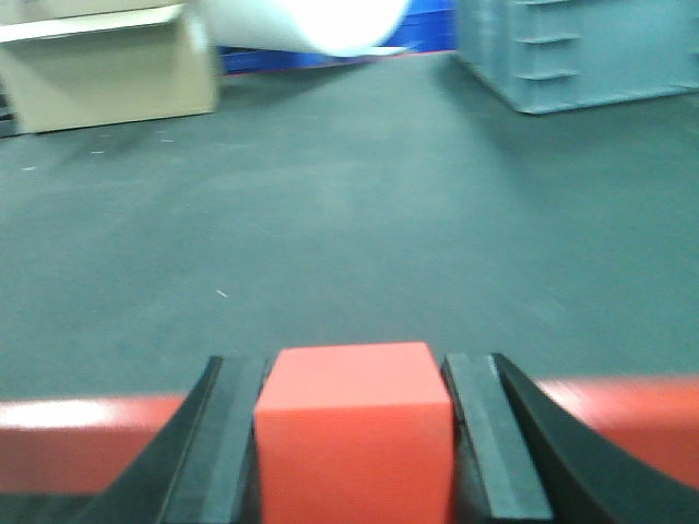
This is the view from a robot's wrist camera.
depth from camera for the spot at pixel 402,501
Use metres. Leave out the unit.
0.095

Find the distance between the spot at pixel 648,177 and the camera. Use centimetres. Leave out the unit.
74.3

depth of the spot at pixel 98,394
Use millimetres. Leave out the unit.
516

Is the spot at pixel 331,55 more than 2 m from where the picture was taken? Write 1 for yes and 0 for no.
0

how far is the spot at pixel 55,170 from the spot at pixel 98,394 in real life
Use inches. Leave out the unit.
27.0

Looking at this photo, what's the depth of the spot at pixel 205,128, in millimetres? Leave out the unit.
1163

